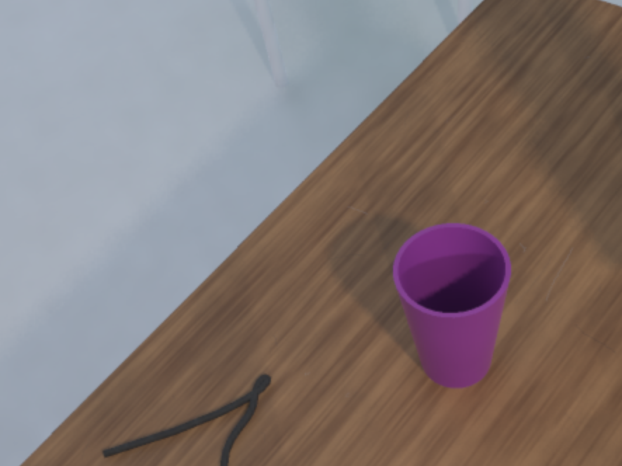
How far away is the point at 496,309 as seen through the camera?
1.620 feet

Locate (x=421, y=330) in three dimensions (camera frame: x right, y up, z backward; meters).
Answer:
(0.067, -0.059, -0.511)

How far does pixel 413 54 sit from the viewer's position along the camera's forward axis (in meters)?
1.766

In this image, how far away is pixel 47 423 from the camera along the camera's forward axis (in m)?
1.358

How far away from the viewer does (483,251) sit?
1.718 ft

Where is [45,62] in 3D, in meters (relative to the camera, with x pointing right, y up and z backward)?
(-0.620, 0.398, -1.962)

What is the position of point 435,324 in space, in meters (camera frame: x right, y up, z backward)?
(0.073, -0.054, -0.493)

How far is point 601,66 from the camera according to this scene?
2.410 feet

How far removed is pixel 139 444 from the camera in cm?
57.6

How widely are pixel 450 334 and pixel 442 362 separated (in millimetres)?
44

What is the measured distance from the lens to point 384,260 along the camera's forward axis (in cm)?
64.5

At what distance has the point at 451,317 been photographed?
481 mm

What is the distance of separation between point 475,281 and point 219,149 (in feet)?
3.907

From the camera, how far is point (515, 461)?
0.531m
